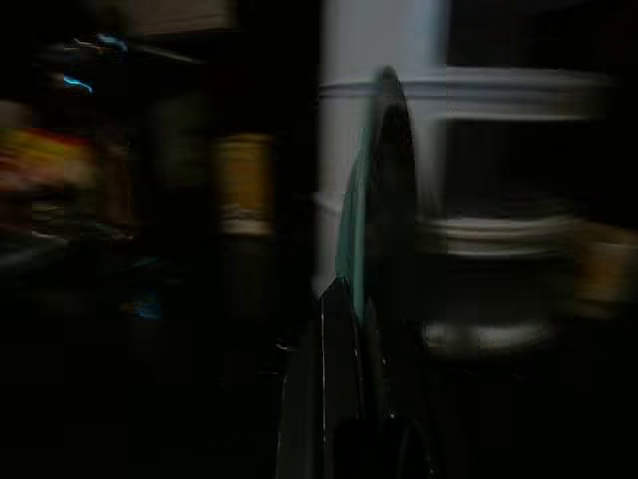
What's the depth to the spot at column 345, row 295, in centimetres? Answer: 9.5 centimetres
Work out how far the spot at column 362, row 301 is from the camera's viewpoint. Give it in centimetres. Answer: 9.3 centimetres
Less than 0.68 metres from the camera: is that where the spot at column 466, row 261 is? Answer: Yes
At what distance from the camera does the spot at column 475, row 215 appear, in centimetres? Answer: 30.5 centimetres
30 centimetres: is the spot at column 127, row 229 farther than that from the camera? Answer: Yes
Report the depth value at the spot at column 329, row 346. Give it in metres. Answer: 0.080 metres
